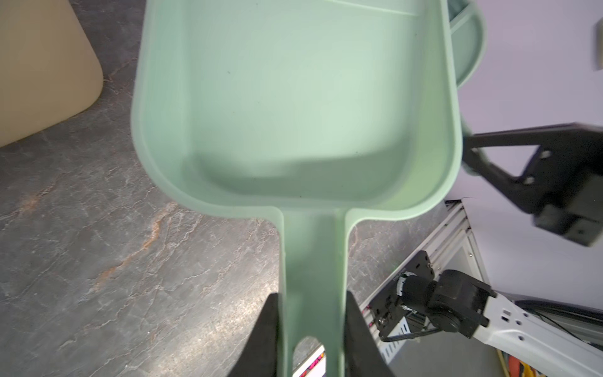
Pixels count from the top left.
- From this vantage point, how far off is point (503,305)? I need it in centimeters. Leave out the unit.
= 32.3
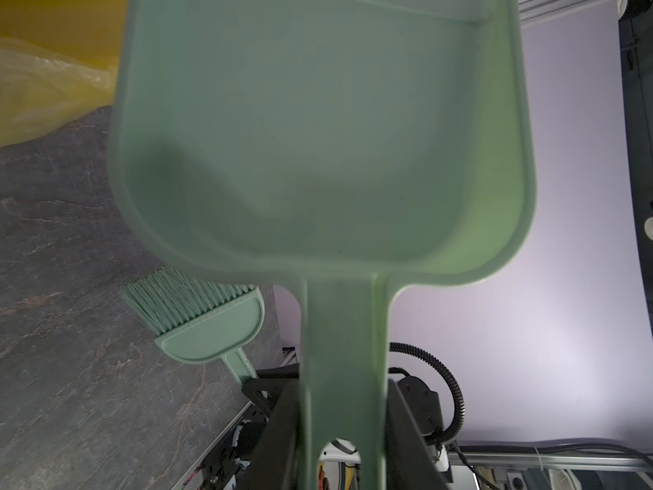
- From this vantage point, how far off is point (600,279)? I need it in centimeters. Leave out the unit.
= 66.3
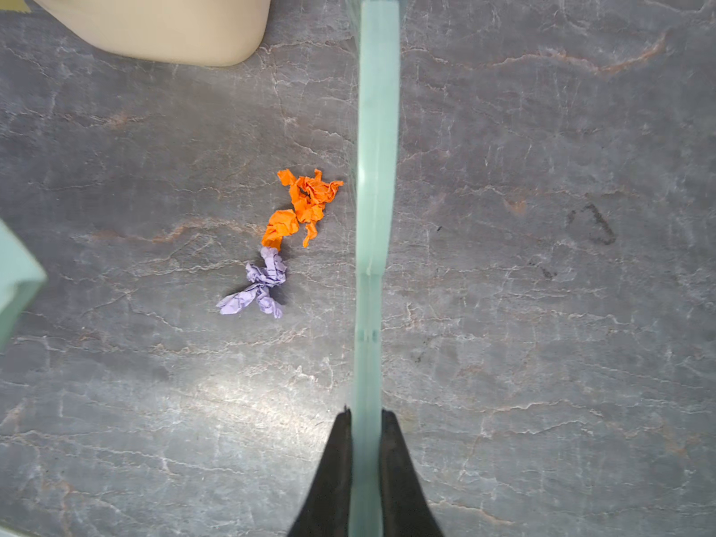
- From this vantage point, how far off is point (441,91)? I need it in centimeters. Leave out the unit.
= 28.5
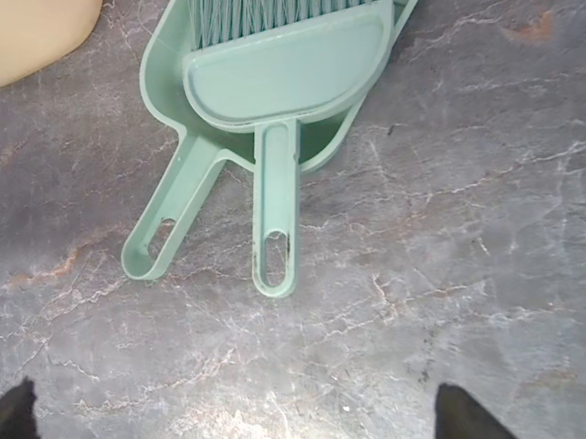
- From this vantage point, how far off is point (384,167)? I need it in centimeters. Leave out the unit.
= 24.1
